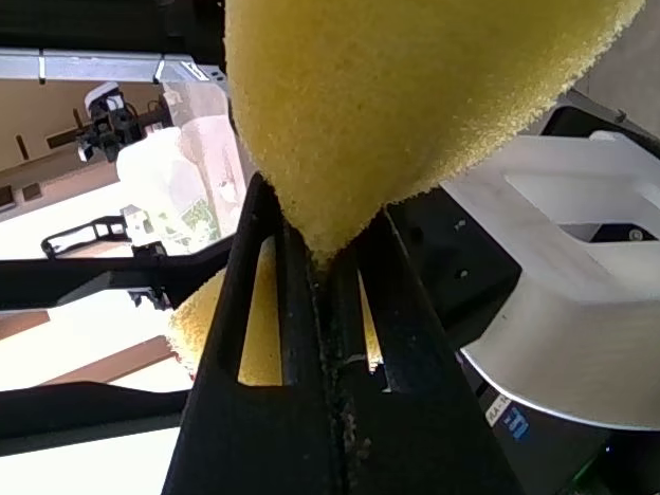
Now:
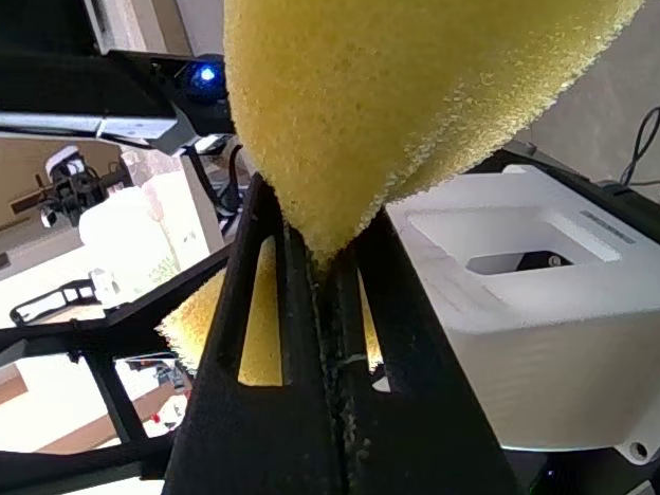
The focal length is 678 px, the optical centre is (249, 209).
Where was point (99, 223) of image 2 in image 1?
[135, 162]
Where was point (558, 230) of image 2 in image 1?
[651, 202]
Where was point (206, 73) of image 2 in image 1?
hidden
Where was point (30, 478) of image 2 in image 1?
[122, 412]
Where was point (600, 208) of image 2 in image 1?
out of view
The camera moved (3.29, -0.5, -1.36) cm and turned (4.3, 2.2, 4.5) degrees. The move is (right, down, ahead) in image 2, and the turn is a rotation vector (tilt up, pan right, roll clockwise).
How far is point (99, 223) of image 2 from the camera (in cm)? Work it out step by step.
In image 1: (135, 162)
Lens distortion: small
With the camera's turn undone = (135, 162) rotated by (-4.3, -2.2, -4.5) degrees = (107, 223)
Shift in x = 107 - 99 = 8 px, too small to triangulate
Depth: about 202.9 cm
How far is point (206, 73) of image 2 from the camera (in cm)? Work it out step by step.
In image 1: hidden, so can't triangulate
Depth: about 64.3 cm
